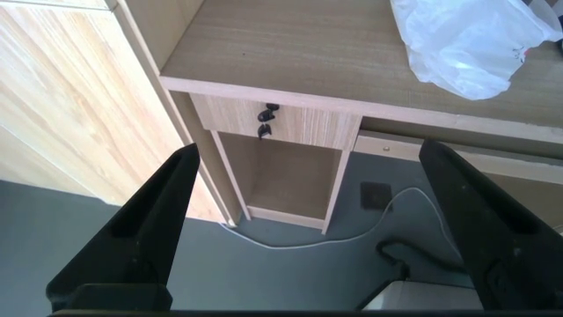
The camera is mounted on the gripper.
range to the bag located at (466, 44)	14.6 inches
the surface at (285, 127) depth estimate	20.9 inches
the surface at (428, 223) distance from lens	42.6 inches
